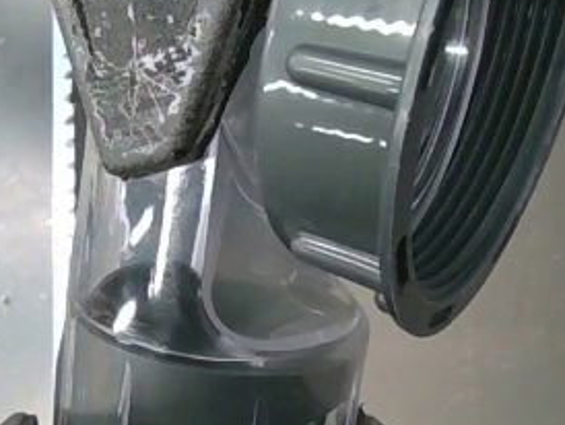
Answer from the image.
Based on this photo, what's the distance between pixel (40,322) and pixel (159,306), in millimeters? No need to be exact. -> Approx. 252 mm
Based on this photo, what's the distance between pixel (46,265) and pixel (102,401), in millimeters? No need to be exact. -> Approx. 250 mm
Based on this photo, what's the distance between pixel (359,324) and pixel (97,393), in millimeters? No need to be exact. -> Approx. 42 mm
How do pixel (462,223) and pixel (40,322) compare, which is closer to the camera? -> Pixel (462,223)
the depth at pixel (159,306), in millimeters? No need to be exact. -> Approx. 113 mm
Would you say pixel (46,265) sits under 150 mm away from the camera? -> No
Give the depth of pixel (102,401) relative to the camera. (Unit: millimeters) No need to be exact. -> Approx. 115 mm
